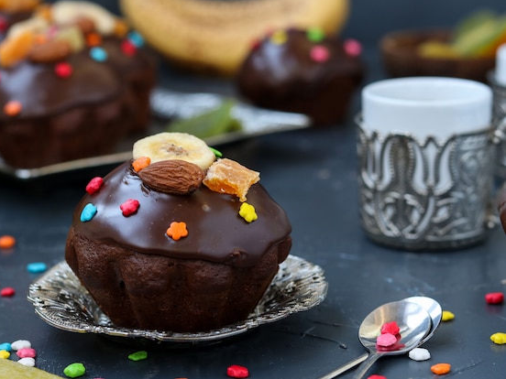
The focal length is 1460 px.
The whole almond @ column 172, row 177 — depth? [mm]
476 millimeters

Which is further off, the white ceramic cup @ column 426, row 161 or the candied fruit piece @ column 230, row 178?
the white ceramic cup

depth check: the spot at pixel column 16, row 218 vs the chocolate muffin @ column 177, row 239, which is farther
the spot at pixel column 16, row 218

